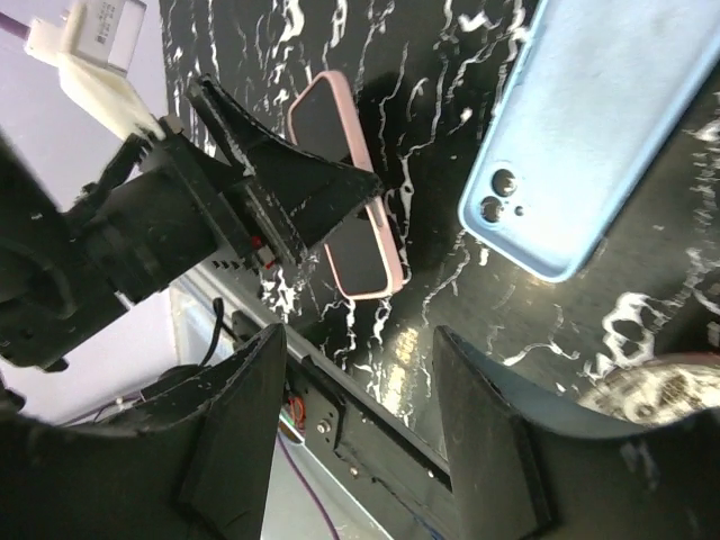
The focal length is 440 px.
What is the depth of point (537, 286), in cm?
25.7
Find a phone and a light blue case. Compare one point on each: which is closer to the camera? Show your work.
Phone: pixel (323, 123), depth ≈ 29.6 cm
Light blue case: pixel (609, 72), depth ≈ 19.8 cm
Comparison: 19.8 < 29.6
Closer to the camera: light blue case
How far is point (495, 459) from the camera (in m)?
0.08
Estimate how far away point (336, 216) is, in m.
0.25
